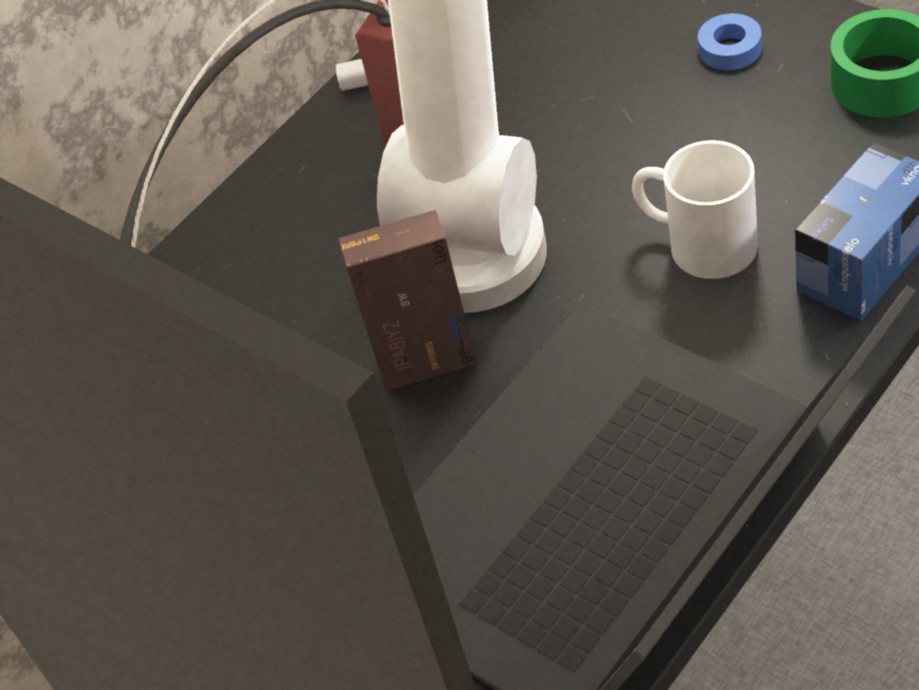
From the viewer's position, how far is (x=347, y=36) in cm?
220.6

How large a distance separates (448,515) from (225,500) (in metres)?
0.44

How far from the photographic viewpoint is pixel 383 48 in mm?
1627

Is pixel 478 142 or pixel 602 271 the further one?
pixel 602 271

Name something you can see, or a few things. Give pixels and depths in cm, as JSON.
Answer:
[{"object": "box", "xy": [861, 233], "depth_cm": 146.4}]

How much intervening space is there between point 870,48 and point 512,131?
357 mm

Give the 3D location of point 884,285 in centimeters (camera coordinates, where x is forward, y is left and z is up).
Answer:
(151.1, -36.7, 5.2)

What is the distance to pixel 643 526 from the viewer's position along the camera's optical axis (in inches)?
54.90

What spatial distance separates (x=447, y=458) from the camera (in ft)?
4.83

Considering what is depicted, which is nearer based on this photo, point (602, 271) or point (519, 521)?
point (519, 521)

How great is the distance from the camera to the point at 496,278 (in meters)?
1.56

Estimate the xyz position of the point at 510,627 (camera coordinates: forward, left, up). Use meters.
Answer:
(1.356, -0.039, -0.219)

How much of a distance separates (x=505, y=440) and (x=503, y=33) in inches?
21.07

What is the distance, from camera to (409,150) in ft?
4.97

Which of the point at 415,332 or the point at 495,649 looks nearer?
the point at 495,649

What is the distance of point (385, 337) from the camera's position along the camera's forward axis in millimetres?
1491

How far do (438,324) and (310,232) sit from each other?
0.24 meters

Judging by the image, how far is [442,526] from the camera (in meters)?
1.43
